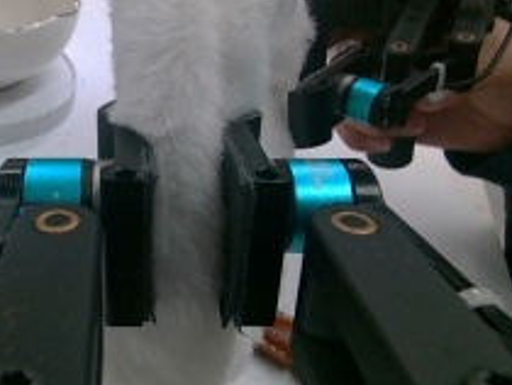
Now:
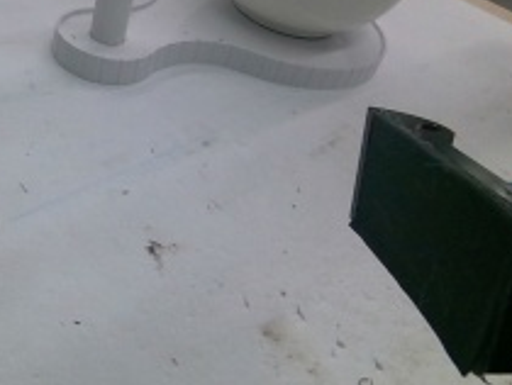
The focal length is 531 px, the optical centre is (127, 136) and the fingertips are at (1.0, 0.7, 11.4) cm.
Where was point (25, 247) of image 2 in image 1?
out of view
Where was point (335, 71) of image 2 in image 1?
[22, 122]
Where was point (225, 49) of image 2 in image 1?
out of view
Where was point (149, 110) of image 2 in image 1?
out of view
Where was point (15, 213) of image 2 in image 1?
out of view
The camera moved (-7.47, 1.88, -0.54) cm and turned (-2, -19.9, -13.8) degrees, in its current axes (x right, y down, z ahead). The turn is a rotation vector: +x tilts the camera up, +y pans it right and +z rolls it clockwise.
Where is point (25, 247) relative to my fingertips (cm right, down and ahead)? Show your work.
Same point in image 1: out of view, so can't triangulate
Depth ≈ 19.2 cm
Right of the camera = (x − centre x) × depth ÷ focal length = (25 − 127) × 19.2 ÷ 531 = -3.7 cm
Down from the camera = (y − centre y) × depth ÷ focal length = (247 − 136) × 19.2 ÷ 531 = 4.0 cm
From the fingertips = (right, down, depth) − fingertips = (-3.7, 4.0, 19.2) − (1.0, 0.7, 11.4) = (-4.7, 3.3, 7.8) cm
Between the fingers? no
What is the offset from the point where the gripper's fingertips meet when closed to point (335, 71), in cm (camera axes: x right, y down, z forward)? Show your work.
Same point in image 1: (22, 122)
Lens distortion: small
With the camera's turn undone = (22, 122) rotated by (2, 19.9, 13.8) degrees = (215, 101)
Shift in x = 215 − 335 = -120 px
Pixels from centre = 215 − 127 = 88 px
Depth = (focal length × move right − pixels from centre × move ahead) ÷ shift = (531 × (-7.47) − 88 × (-0.54)) ÷ (-120) = (-3966.57 − (-47.52)) ÷ (-120) = -3919.05 ÷ (-120) = 32.7 cm
Right of the camera = (x − centre x) × depth ÷ focal length = (335 − 127) × 32.7 ÷ 531 = 12.8 cm
Down from the camera = (y − centre y) × depth ÷ focal length = (71 − 136) × 32.7 ÷ 531 = -4.0 cm
From the fingertips = (right, down, depth) − fingertips = (12.8, -4.0, 32.7) − (1.0, 0.7, 11.4) = (11.8, -4.7, 21.3) cm
Between the fingers? no
